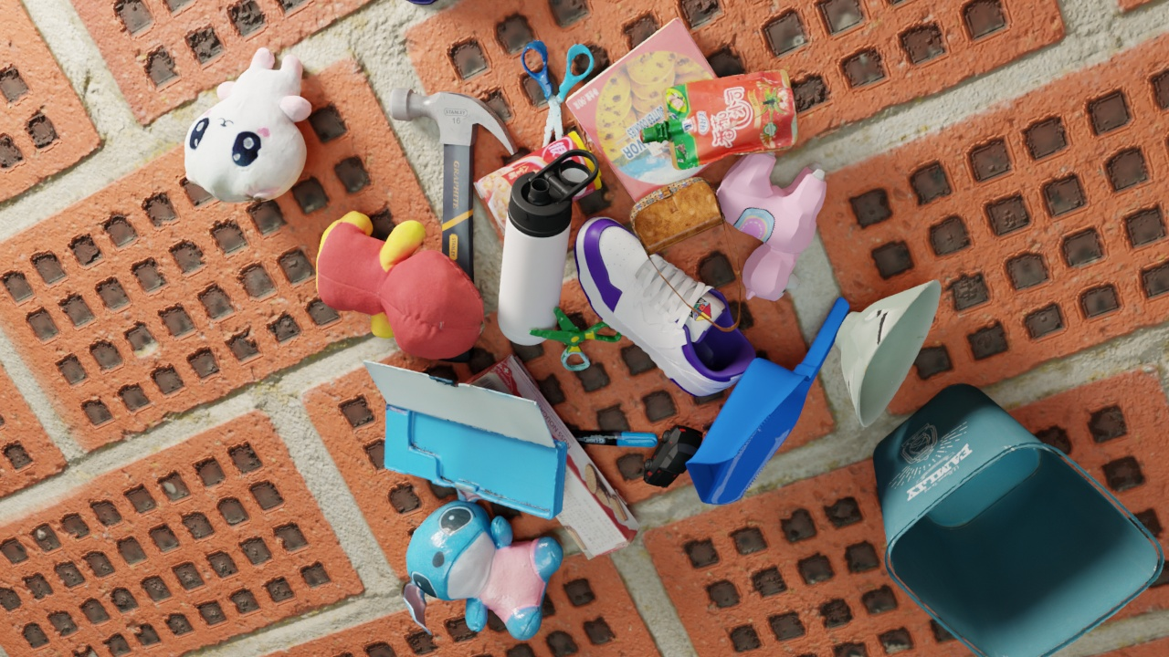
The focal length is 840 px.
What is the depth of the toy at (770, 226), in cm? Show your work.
Opposite edges: (770, 153), (770, 300)
Actual size parallel to the image plane ≈ 15.7 cm
Apparent size = 300 - 153 = 147 px
Depth = focal length * actual size / apparent size = 840 * 15.7 / 147 = 89.7 cm
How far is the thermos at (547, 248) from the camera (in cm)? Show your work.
Opposite edges: (568, 150), (514, 343)
Actual size parallel to the image plane ≈ 21.3 cm
Apparent size = sqrt((568 - 514)^2 + (343 - 150)^2) = 200 px
Depth = focal length * actual size / apparent size = 840 * 21.3 / 200 = 89.5 cm
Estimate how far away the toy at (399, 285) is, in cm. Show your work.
Opposite edges: (324, 232), (481, 332)
Actual size parallel to the image plane ≈ 20.7 cm
Apparent size = sqrt((481 - 324)^2 + (332 - 232)^2) = 186 px
Depth = focal length * actual size / apparent size = 840 * 20.7 / 186 = 93.5 cm
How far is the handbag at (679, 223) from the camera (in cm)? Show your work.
Opposite edges: (677, 181), (732, 329)
Actual size parallel to the image plane ≈ 15.5 cm
Apparent size = sqrt((732 - 677)^2 + (329 - 181)^2) = 158 px
Depth = focal length * actual size / apparent size = 840 * 15.5 / 158 = 82.4 cm
